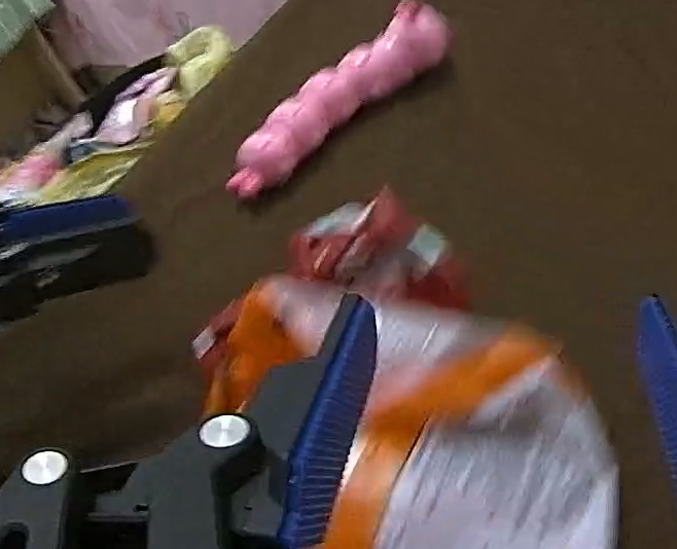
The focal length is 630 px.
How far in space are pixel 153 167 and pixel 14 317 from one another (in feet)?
0.734

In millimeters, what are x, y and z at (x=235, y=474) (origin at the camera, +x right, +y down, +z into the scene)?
(-14, 26, 80)

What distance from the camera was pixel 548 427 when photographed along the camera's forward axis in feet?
0.588

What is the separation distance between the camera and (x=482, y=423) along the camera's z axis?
18.2 centimetres

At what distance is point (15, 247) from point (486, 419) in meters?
0.150

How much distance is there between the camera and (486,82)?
1.056 ft

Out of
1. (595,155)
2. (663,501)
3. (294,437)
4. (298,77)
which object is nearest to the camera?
(294,437)

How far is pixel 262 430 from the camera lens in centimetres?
9.1

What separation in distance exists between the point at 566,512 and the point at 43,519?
0.143 m

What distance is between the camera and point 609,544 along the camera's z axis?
161 mm

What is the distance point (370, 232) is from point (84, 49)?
5.966 feet

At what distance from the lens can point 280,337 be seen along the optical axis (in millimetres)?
209

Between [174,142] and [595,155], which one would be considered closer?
[595,155]

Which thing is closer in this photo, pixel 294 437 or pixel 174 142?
pixel 294 437

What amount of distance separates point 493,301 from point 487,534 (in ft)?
0.329

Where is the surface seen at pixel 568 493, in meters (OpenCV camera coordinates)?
(0.062, 0.066, 0.169)

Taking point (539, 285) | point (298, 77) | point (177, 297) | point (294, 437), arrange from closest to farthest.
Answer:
point (294, 437), point (539, 285), point (177, 297), point (298, 77)

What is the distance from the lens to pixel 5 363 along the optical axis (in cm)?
32.8

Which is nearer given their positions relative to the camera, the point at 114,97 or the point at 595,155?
the point at 595,155

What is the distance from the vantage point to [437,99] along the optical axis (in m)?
0.327

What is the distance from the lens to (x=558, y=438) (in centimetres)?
17.8

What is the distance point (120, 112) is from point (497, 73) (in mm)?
336

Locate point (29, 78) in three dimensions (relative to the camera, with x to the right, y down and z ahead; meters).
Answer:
(-1.081, -0.581, 1.910)
